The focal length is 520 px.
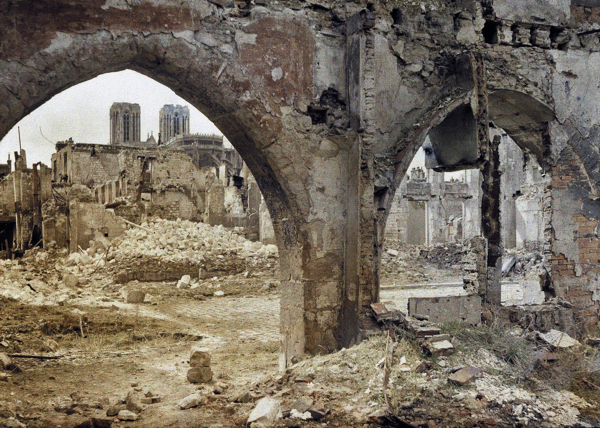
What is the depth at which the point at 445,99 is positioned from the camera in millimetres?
5859

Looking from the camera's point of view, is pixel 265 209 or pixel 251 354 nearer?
pixel 251 354

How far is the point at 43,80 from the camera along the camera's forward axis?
4.30m

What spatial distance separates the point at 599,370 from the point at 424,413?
8.23ft

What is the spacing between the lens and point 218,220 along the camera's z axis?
19312 millimetres

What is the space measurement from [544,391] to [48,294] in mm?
10516

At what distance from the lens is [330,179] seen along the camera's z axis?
555 centimetres

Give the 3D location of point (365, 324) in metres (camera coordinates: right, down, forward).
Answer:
(0.68, 1.16, 5.38)

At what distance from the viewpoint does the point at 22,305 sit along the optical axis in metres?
9.75

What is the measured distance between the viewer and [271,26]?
5.27 m

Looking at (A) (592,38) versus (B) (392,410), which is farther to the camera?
(A) (592,38)

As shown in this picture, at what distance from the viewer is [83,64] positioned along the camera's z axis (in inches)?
175

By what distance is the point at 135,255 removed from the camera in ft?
46.4

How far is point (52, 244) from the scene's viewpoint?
18109 mm

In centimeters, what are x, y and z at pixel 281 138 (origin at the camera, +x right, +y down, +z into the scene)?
(-19, -79, 533)

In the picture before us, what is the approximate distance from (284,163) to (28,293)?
8.79 m

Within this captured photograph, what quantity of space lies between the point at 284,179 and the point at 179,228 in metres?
12.0

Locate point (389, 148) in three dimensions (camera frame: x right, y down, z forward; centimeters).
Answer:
(103, -75, 589)

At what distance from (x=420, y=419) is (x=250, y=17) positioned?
3.98m

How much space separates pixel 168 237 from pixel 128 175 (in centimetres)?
678

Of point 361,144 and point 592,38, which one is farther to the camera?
point 592,38

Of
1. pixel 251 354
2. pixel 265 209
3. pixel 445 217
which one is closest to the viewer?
pixel 251 354

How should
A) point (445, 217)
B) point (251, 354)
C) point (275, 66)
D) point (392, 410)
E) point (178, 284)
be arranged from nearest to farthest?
point (392, 410) < point (275, 66) < point (251, 354) < point (178, 284) < point (445, 217)
